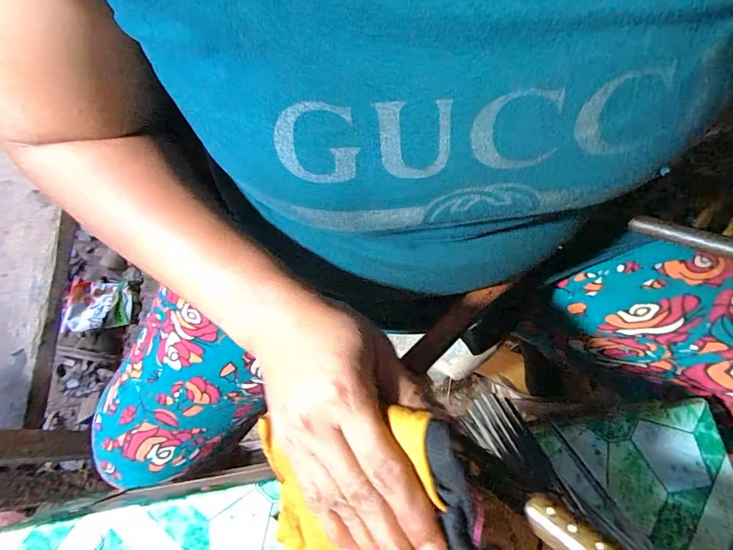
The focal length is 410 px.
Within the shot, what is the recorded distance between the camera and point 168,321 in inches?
16.17

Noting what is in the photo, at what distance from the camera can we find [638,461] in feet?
0.97

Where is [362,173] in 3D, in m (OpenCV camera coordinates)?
(-0.002, -0.049, 0.196)

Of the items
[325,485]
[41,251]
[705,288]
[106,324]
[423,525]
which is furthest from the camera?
[106,324]

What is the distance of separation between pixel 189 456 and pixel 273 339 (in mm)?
266

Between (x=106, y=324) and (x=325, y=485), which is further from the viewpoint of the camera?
(x=106, y=324)

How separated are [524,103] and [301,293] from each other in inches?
5.75

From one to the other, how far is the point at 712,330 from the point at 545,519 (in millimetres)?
237

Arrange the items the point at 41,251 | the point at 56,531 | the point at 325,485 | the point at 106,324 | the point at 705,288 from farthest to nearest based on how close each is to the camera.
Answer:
the point at 106,324, the point at 41,251, the point at 705,288, the point at 56,531, the point at 325,485

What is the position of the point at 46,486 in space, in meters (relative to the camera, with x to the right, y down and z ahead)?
(-0.472, 0.313, 0.604)

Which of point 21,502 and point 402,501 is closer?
point 402,501

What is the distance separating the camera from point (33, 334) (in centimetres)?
66.3

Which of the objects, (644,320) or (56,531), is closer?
(56,531)

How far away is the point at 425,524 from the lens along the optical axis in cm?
17.9

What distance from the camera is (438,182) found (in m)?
0.20

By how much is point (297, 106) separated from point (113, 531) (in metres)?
0.32

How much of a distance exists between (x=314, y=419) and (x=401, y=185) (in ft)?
0.39

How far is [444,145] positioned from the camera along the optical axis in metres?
0.19

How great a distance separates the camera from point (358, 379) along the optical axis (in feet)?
0.63

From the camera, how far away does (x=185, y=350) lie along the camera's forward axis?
0.40 metres

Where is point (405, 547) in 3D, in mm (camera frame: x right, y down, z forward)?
(17, 120, 181)

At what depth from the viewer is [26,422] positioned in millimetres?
638

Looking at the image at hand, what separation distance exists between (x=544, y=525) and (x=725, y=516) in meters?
0.19
